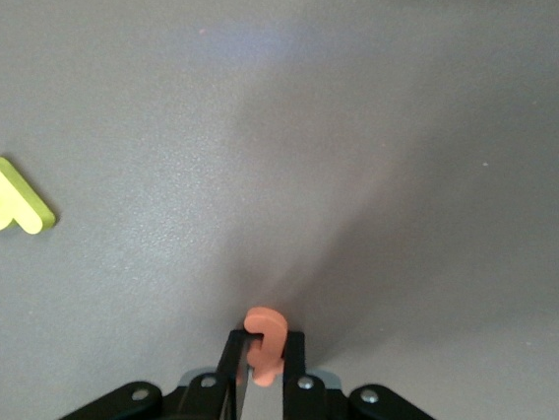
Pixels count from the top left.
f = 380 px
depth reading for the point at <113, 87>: 14.4 cm
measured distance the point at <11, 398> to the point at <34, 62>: 14.5 cm
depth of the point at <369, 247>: 14.5 cm
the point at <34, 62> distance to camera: 14.6 cm
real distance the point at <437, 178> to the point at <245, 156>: 7.1 cm
